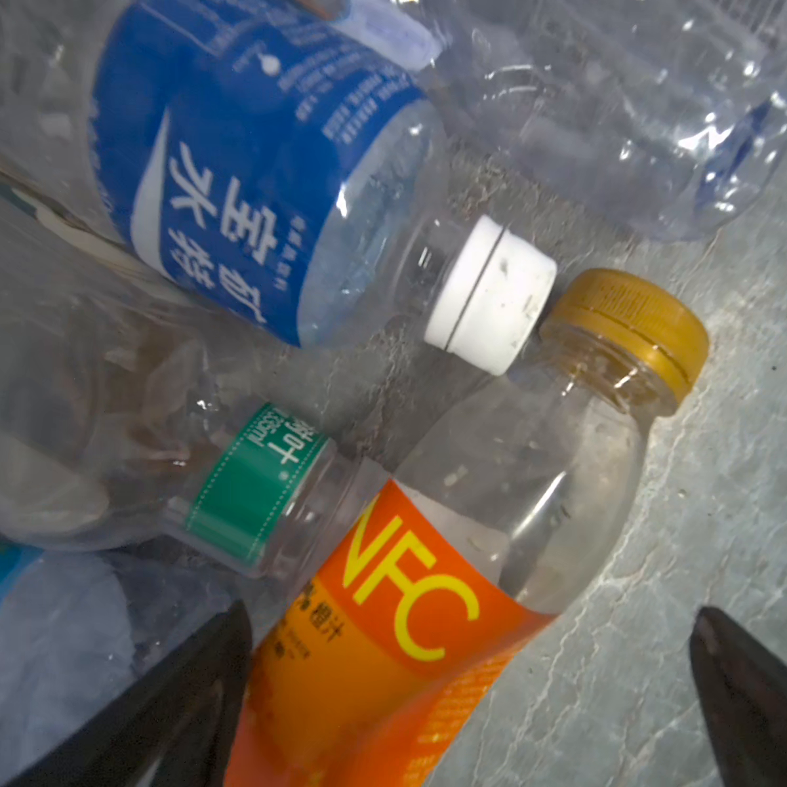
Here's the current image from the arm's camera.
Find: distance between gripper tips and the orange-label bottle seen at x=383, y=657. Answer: Around 0.020 m, I'd say.
